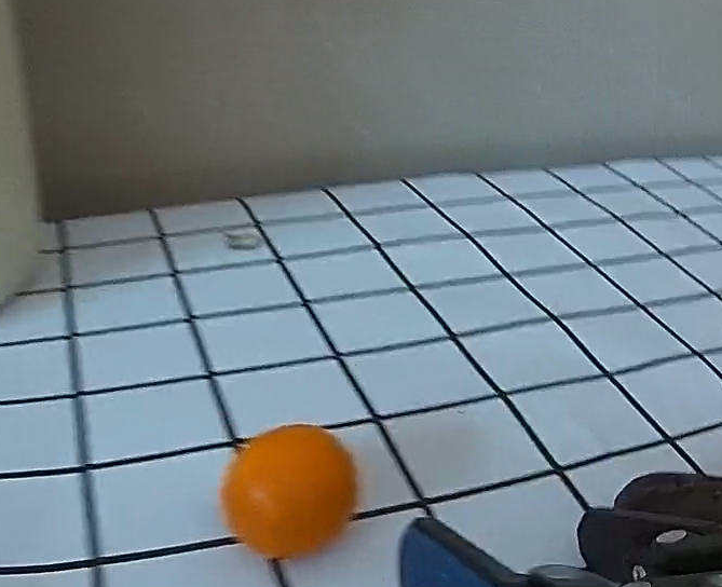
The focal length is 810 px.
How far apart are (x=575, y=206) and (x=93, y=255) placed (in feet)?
0.850

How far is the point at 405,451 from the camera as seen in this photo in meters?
0.253

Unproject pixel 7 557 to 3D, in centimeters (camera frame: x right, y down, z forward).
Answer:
(-9.6, 7.3, 19.9)

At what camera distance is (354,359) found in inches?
11.73

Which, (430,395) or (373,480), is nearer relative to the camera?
(373,480)

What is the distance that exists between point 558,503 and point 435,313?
0.376 ft

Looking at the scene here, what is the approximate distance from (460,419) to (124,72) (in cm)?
25.5

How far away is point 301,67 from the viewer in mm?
431

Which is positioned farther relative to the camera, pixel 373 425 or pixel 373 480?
pixel 373 425

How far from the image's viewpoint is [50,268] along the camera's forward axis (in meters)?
0.349

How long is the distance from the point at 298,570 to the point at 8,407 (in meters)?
0.123

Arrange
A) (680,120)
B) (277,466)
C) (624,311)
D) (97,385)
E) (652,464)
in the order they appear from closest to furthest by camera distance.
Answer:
1. (277,466)
2. (652,464)
3. (97,385)
4. (624,311)
5. (680,120)

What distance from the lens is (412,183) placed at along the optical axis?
45.6 centimetres

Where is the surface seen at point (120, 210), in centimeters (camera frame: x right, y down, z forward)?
(-13.1, -4.6, 42.8)

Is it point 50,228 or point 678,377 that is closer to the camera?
point 678,377

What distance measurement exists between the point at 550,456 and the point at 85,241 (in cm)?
24.3

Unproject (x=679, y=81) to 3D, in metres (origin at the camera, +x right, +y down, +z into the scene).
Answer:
(0.229, -0.147, 0.526)

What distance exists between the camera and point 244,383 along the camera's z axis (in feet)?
0.921

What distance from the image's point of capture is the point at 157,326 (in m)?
0.311

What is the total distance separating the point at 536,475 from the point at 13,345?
199mm

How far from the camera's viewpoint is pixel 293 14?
1.368 feet

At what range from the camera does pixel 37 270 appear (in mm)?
346

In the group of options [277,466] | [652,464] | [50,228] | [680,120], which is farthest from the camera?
[680,120]
